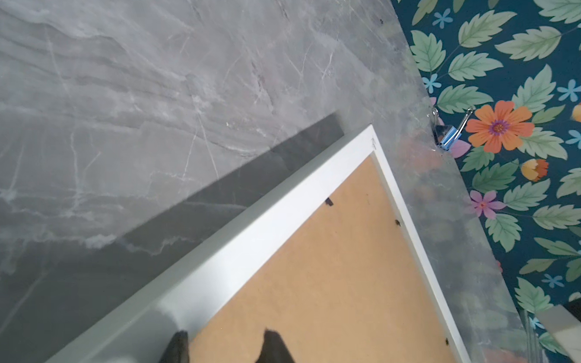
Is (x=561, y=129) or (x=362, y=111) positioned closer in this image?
(x=362, y=111)

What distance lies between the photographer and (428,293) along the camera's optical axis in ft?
0.926

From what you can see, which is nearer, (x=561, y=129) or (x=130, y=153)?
(x=130, y=153)

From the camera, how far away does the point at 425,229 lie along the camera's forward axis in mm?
377

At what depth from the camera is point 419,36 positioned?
59.6 cm

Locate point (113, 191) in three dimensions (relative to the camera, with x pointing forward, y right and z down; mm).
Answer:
(103, -71, 4)

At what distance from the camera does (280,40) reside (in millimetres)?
230

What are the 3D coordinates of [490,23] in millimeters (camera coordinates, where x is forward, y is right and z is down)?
(551, 312, -239)

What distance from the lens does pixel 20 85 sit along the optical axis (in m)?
0.085

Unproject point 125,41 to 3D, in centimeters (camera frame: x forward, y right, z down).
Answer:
(12.3, -7.8, -6.2)

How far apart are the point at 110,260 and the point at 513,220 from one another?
2.371ft

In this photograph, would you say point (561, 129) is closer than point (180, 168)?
No

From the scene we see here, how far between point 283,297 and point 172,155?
0.264 feet

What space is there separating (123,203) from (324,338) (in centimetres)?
11.3

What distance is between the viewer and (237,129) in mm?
168

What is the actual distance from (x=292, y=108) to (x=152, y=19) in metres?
0.110

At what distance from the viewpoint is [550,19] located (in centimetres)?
52.4

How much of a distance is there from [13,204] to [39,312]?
34 millimetres

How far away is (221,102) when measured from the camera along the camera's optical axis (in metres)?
0.162

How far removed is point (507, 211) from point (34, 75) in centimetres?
74.2

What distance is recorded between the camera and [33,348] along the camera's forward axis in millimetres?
74

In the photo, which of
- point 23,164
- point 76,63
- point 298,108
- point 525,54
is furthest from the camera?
point 525,54

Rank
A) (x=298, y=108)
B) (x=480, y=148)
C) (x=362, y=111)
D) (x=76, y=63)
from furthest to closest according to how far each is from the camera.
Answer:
(x=480, y=148)
(x=362, y=111)
(x=298, y=108)
(x=76, y=63)
